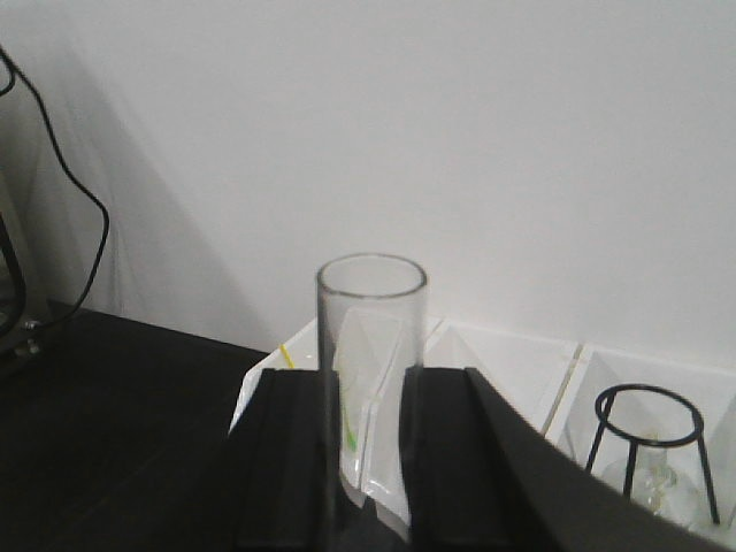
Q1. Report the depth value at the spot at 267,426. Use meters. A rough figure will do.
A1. roughly 0.10 meters

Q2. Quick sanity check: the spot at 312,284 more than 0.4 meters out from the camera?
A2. yes

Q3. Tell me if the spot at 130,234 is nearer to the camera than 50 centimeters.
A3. no

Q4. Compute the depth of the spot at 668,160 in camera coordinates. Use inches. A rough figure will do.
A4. roughly 20 inches

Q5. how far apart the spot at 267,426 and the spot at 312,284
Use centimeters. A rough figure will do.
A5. roughly 70 centimeters

